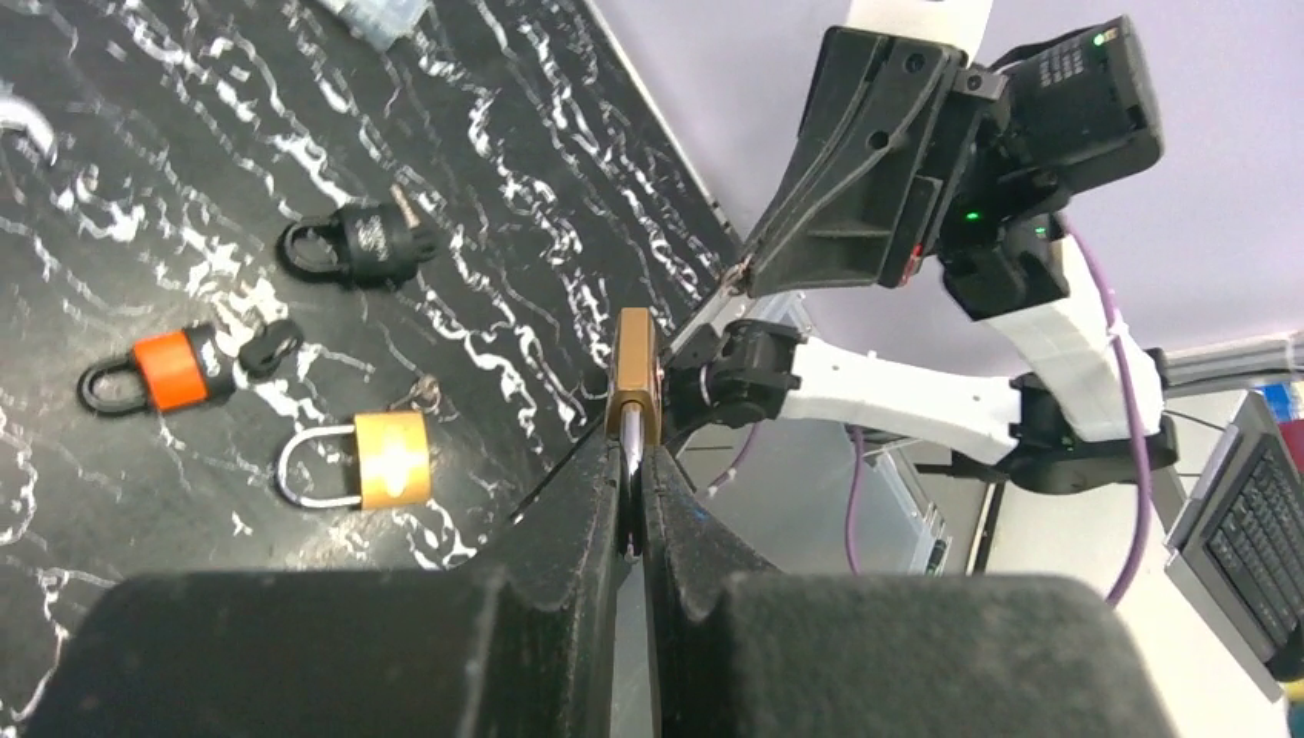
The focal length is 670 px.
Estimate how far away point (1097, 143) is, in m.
0.301
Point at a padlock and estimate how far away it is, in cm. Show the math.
Pixel: (386, 434)
Opposite edges: (276, 471), (427, 455)
Span in pixels = sqrt((427 - 276)^2 + (471 - 455)^2) = 152 px
Actual span ≈ 9.7 cm
Distance from the camera = focal length * actual span / span in pixels = 670 * 9.7 / 152 = 42.8 cm
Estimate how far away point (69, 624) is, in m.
0.347
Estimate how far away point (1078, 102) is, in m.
0.295
